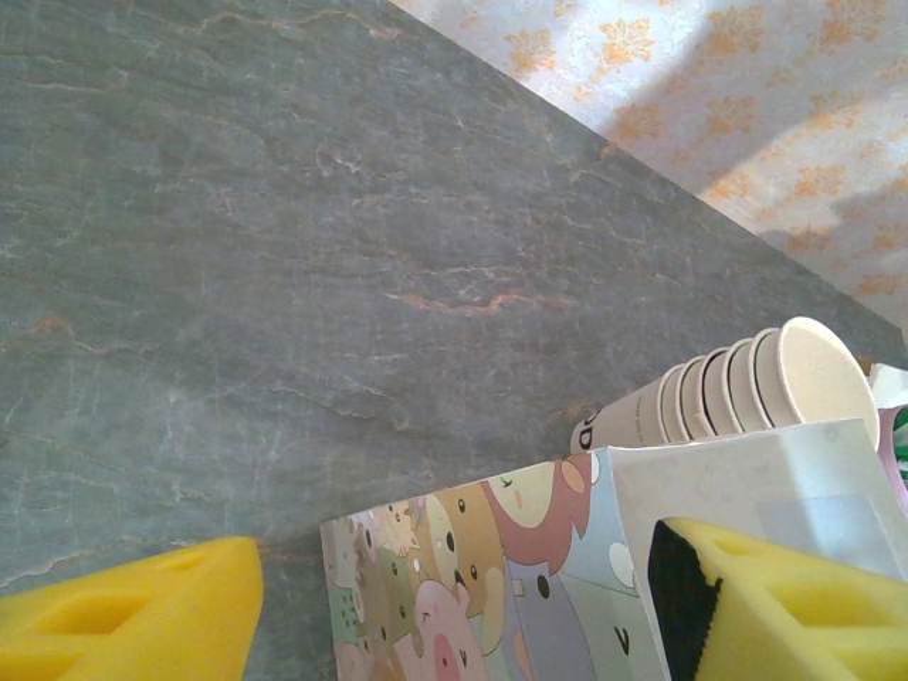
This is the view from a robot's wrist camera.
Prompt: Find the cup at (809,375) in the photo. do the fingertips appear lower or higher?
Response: Lower

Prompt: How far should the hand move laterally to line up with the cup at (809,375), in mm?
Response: Right 201 mm

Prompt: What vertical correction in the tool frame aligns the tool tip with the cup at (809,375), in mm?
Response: Down 81 mm

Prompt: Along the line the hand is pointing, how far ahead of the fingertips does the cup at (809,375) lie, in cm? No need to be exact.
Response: 21 cm

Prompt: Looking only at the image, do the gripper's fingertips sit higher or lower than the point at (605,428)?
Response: Lower

